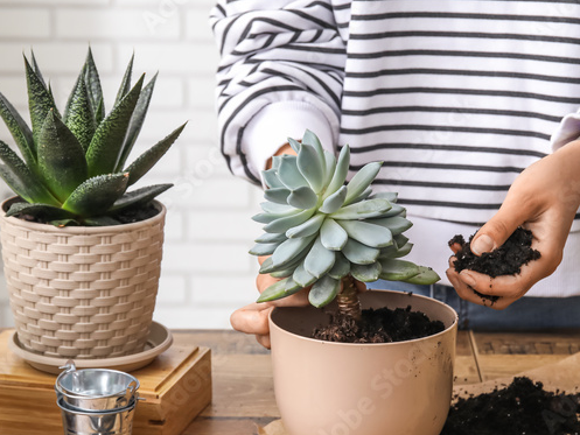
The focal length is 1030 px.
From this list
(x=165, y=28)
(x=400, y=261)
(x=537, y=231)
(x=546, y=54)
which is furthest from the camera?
(x=165, y=28)

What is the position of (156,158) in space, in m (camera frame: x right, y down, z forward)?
(-0.14, -0.06, 1.07)

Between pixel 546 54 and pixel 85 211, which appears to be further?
pixel 546 54

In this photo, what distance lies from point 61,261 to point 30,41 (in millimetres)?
1978

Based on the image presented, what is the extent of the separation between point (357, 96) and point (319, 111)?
88 millimetres

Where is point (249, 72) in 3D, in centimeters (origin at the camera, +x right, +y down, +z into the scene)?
(-5, -19, 138)

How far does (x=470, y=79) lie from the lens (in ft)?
4.67

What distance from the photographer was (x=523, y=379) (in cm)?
111

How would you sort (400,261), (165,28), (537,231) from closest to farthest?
(400,261), (537,231), (165,28)

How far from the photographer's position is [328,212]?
87 cm

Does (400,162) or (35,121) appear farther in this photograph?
(400,162)

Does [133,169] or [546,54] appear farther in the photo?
[546,54]

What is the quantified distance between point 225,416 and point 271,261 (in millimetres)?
282

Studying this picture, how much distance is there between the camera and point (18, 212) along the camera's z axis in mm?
1047

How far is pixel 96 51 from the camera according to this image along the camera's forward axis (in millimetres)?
2857

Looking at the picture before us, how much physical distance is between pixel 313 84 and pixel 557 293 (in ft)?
1.49

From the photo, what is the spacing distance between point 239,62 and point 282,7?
101 millimetres

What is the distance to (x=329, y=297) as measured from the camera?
34.6 inches

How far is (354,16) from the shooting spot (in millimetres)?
1397

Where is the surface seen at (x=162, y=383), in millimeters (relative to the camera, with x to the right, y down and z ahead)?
(-129, 168, 1047)

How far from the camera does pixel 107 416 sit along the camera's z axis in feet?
3.12

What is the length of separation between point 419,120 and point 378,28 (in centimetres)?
14

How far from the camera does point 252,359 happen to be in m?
1.27
